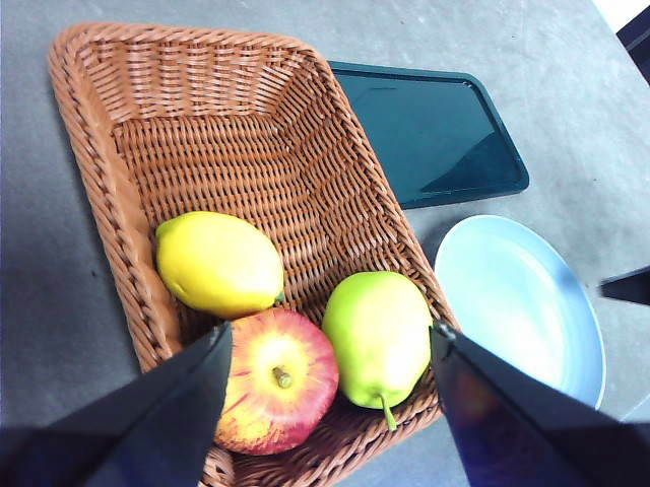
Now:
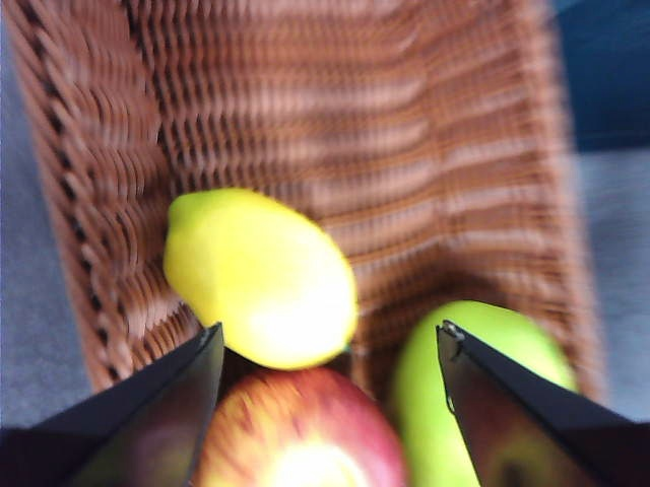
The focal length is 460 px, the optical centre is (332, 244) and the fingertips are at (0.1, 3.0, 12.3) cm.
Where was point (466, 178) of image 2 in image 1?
[342, 212]
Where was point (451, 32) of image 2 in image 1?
[310, 137]
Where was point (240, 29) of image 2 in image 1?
[184, 146]
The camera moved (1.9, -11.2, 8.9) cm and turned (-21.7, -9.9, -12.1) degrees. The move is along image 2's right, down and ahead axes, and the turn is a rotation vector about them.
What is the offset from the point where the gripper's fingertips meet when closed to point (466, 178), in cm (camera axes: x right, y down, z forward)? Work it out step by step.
Same point in image 1: (342, 212)
Lens distortion: small
Corrected for the turn = (342, 212) rotated by (21.7, 9.9, 12.1) degrees = (456, 33)
Disparity in y = 33 - 178 = -145 px
Pixels from centre = 33 - 244 = -211 px
Depth = (focal length × move down - pixels from centre × move ahead) / disparity = (460 × (-11.2) - (-211) × 8.9) / (-145) = (-5152 - (-1877.9)) / (-145) = -3274.1 / (-145) = 22.6 cm
Right of the camera = (x - centre x) × depth / focal length = (466 - 332) × 22.6 / 460 = 6.6 cm
Down from the camera = (y - centre y) × depth / focal length = (178 - 244) × 22.6 / 460 = -3.2 cm
From the fingertips = (right, down, depth) - fingertips = (6.6, -3.2, 22.6) - (0.1, 3.0, 12.3) = (6.5, -6.2, 10.3) cm
If I closed now, would that point be between the fingertips? no
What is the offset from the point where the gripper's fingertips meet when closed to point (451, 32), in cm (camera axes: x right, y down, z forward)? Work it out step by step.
Same point in image 1: (310, 137)
Lens distortion: small
Corrected for the turn = (310, 137) rotated by (21.7, 9.9, 12.1) degrees = (442, -71)
Disparity in y = -71 - 32 = -103 px
Pixels from centre = -71 - 244 = -315 px
Depth = (focal length × move down - pixels from centre × move ahead) / disparity = (460 × (-11.2) - (-315) × 8.9) / (-103) = (-5152 - (-2803.5)) / (-103) = -2348.5 / (-103) = 22.8 cm
Right of the camera = (x - centre x) × depth / focal length = (451 - 332) × 22.8 / 460 = 5.9 cm
Down from the camera = (y - centre y) × depth / focal length = (32 - 244) × 22.8 / 460 = -10.5 cm
From the fingertips = (right, down, depth) - fingertips = (5.9, -10.5, 22.8) - (0.1, 3.0, 12.3) = (5.8, -13.5, 10.5) cm
If I closed now, would that point be between the fingertips? no
